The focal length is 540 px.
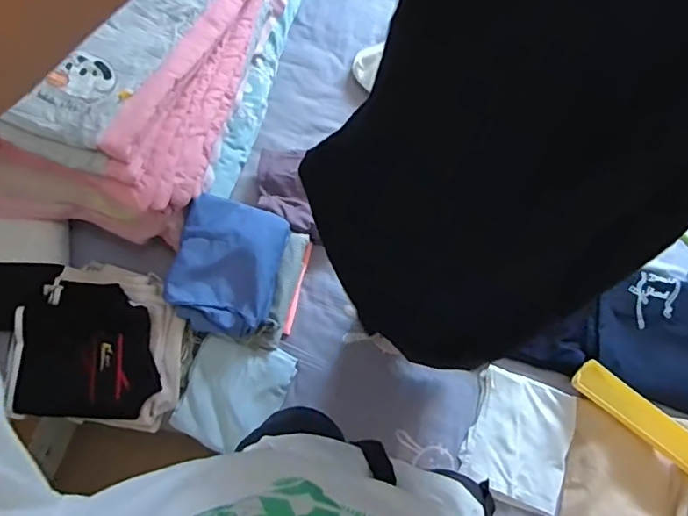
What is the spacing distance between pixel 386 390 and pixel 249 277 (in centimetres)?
32.4

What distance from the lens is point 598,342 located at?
3.171 ft

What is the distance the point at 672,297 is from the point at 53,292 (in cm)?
113.1

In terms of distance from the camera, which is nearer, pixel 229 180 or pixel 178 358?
pixel 178 358

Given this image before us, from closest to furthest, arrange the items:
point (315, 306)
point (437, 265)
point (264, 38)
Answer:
point (437, 265) < point (315, 306) < point (264, 38)

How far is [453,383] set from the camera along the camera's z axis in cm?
98.6

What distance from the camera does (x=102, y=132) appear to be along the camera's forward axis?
0.83 metres

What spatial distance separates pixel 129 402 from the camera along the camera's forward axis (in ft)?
3.08

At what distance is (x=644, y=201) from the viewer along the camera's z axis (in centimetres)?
32.3

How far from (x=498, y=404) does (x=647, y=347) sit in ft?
1.00

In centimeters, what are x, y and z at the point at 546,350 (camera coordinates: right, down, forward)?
(40.3, 18.4, 105.1)

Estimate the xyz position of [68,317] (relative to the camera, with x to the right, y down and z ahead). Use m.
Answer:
(-0.476, 0.103, 0.952)

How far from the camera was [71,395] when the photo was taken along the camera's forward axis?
3.042 ft

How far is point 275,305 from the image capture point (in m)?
1.00

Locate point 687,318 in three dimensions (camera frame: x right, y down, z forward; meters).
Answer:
(0.654, 0.116, 0.995)

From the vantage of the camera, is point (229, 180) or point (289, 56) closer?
point (229, 180)

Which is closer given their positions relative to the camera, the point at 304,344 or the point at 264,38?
the point at 304,344

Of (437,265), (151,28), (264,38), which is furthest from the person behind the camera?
(264,38)

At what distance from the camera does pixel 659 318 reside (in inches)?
39.31

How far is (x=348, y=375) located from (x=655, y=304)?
60.1 cm

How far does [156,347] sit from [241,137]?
45.4 centimetres

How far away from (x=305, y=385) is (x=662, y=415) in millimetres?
640

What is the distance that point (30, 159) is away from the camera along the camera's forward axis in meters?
1.04
